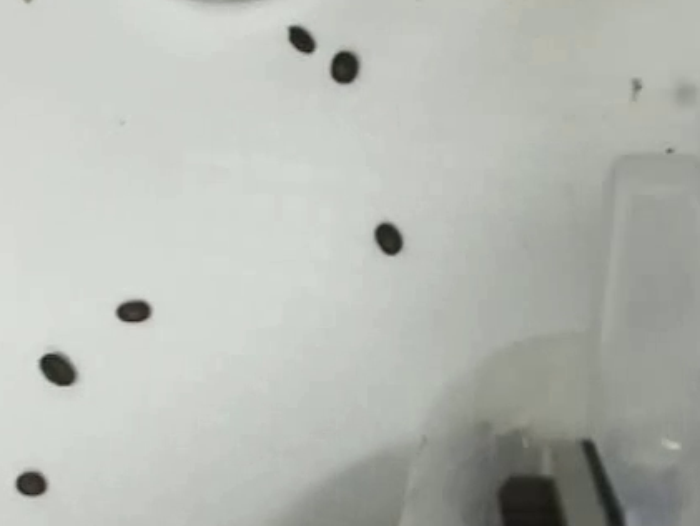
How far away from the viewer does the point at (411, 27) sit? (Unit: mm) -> 393 mm.
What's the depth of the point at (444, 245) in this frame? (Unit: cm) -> 38.3 cm.
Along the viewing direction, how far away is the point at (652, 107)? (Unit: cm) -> 37.1 cm.
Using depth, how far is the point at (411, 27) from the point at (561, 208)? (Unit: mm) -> 75 mm.
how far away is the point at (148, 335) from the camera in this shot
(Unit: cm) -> 40.5 cm.
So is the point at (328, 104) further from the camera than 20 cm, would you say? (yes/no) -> Yes.
